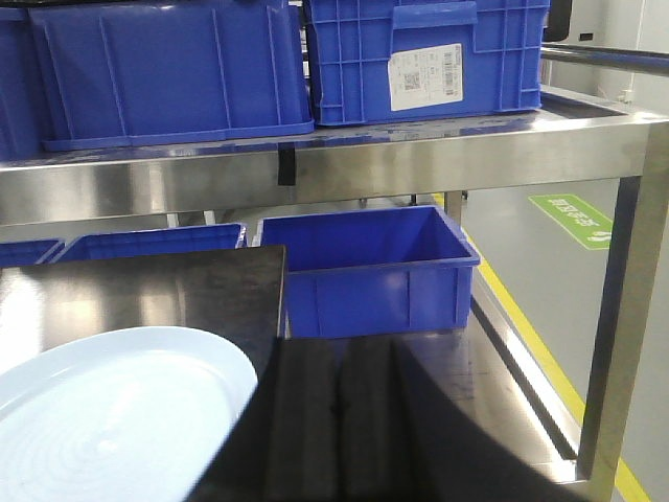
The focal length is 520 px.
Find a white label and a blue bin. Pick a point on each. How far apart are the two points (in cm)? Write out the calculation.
White label: pixel (423, 75), depth ≈ 69.8 cm
Blue bin: pixel (195, 70), depth ≈ 66.6 cm
Difference across the image ≈ 29.4 cm
Depth difference = 69.8 − 66.6 = 3.2 cm
Straight-line distance = √(difference across the image² + depth difference²) = √(29.4² + 3.2²) = 29.6 cm
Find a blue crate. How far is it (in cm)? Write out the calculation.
Pixel: (482, 44)
Edges: (309, 62), (538, 62)
Size in pixels = 538 − 309 = 229 px
Physical size ≈ 30.4 cm
Depth = focal length × physical size / size in pixels = 520 × 30.4 / 229 = 69.0 cm
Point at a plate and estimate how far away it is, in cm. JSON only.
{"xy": [117, 415], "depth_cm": 31.8}
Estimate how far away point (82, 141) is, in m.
0.670
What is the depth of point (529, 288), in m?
2.161
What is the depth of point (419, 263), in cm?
106.2
